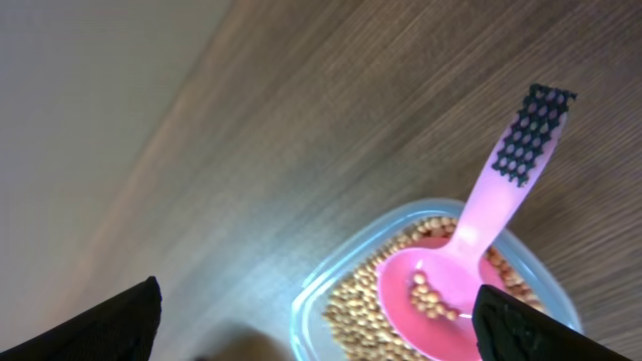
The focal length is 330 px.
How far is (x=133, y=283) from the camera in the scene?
0.465 m

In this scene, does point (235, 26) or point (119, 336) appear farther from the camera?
point (235, 26)

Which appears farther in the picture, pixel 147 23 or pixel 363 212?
pixel 147 23

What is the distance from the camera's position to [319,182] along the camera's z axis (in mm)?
299

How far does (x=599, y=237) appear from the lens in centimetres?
19.6

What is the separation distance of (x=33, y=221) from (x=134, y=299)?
1.583 feet

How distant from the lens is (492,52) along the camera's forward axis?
22.4cm

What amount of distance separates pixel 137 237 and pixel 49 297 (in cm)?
31.5

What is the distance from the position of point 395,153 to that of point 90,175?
400 millimetres

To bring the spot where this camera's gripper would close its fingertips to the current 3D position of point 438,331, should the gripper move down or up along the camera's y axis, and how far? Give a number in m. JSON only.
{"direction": "down", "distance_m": 0.064}

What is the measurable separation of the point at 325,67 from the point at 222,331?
0.308 meters

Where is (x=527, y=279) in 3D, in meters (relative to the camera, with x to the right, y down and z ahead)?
(0.100, 0.047, 0.153)

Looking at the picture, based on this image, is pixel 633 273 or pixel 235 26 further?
pixel 235 26

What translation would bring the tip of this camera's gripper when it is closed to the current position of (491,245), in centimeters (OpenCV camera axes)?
(8.6, -0.3, 6.5)

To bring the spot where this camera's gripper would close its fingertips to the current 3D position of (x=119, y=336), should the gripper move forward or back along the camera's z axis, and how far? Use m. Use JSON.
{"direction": "back", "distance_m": 0.019}

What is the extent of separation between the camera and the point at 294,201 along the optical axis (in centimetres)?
31.4

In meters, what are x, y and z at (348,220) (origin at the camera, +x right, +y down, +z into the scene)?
(0.027, 0.035, 0.284)

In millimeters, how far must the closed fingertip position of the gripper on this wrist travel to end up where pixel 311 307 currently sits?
147

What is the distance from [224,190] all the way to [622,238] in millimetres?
335

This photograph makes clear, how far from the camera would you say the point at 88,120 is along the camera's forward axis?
1.189ft

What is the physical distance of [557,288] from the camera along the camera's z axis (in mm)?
149

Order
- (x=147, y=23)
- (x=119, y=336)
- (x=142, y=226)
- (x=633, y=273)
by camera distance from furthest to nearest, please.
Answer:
1. (x=142, y=226)
2. (x=147, y=23)
3. (x=633, y=273)
4. (x=119, y=336)

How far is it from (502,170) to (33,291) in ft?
2.388

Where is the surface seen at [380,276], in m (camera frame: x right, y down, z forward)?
(0.041, 0.062, 0.209)

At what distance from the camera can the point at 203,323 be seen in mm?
388

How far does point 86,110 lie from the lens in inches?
13.81

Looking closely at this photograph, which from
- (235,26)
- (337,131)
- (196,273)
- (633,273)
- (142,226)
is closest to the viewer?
(633,273)
